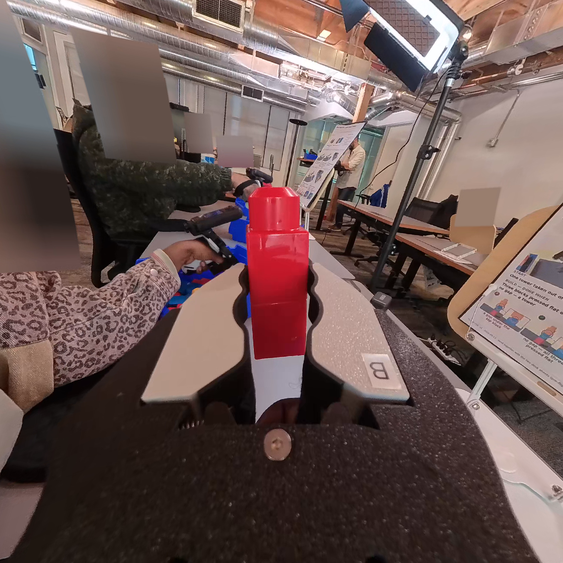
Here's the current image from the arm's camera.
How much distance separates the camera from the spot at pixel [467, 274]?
approx. 1637 millimetres
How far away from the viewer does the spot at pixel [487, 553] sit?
approx. 38 millimetres
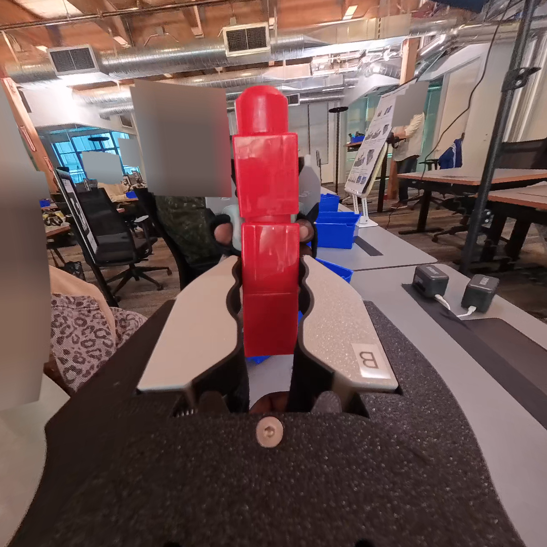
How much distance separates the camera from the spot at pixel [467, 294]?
approx. 511 millimetres
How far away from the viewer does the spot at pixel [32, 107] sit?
approx. 4367 millimetres
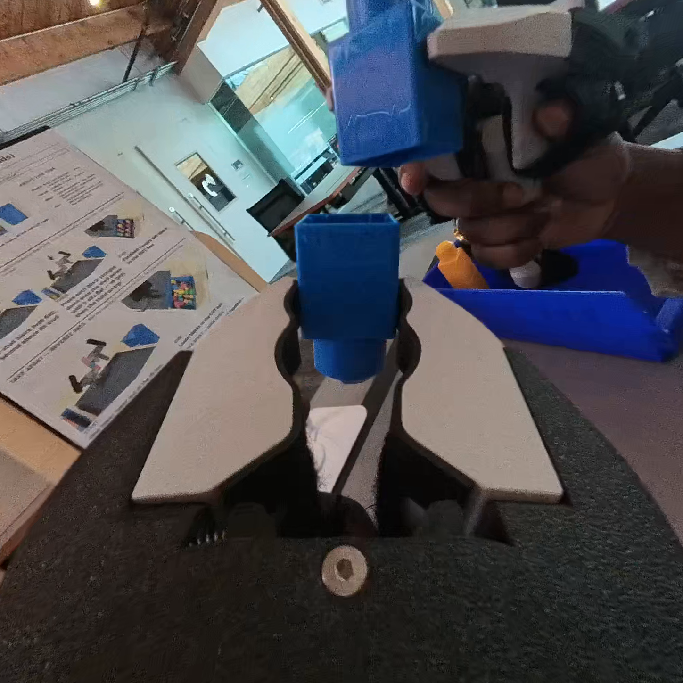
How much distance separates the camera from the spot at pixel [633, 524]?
approx. 60 millimetres
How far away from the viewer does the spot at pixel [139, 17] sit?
approx. 4131 millimetres
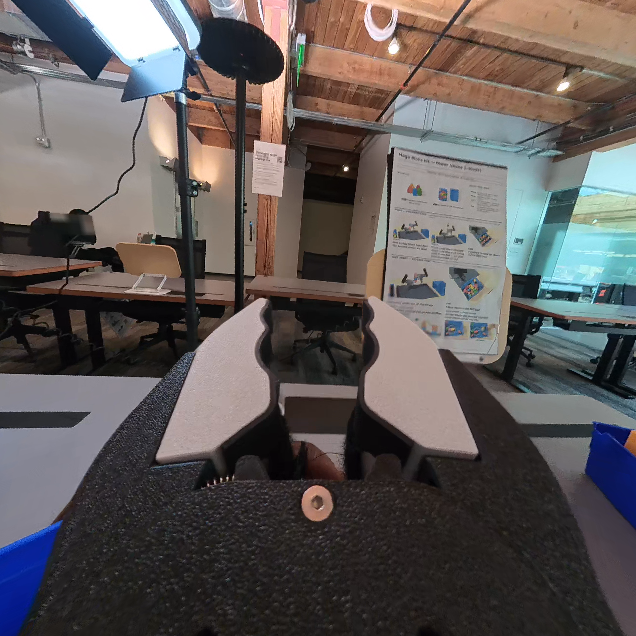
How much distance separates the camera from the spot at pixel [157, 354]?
approx. 2302 millimetres
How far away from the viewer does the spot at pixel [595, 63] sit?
approx. 3115 millimetres
